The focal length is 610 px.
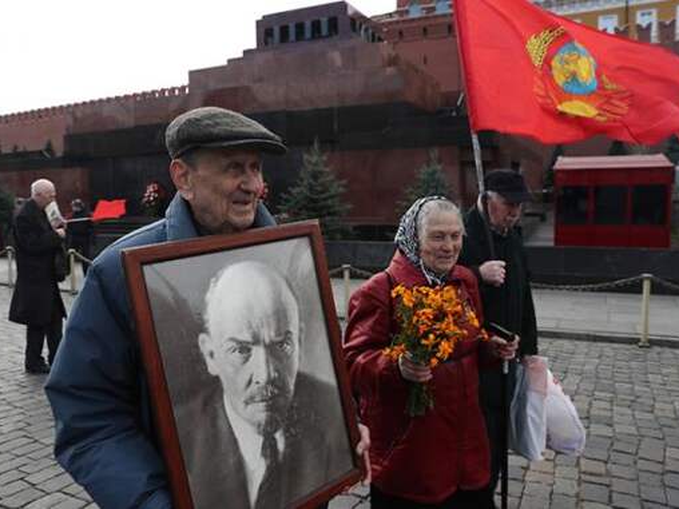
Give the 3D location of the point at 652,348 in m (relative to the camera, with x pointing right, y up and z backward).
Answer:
(3.70, -1.10, -7.31)

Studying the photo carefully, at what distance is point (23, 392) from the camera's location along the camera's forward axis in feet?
17.9

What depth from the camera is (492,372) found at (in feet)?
9.18

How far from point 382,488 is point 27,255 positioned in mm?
4844

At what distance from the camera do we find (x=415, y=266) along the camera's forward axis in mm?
2493

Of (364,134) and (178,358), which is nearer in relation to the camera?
(178,358)

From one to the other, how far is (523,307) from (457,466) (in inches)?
39.6

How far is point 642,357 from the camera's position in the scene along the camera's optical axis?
686cm

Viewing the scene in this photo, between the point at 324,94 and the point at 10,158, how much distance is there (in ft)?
50.1

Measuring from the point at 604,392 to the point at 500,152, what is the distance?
11.1 metres

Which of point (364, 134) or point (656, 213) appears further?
point (364, 134)

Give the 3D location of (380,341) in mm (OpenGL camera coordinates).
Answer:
(158, -337, -2360)

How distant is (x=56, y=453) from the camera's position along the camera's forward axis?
1.42 metres

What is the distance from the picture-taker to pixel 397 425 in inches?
94.2

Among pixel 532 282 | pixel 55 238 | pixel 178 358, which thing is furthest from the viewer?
pixel 532 282

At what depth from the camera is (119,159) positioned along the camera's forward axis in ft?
65.2

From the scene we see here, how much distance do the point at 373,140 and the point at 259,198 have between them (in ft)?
45.7

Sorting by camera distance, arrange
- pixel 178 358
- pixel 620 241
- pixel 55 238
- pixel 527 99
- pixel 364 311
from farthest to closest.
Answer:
pixel 620 241, pixel 55 238, pixel 527 99, pixel 364 311, pixel 178 358

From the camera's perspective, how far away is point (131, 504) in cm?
130

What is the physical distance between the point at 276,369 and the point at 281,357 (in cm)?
3

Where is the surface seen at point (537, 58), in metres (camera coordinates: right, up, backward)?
(1.19, 1.18, -3.70)

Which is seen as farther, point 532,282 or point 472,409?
point 532,282

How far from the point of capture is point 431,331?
6.28 ft
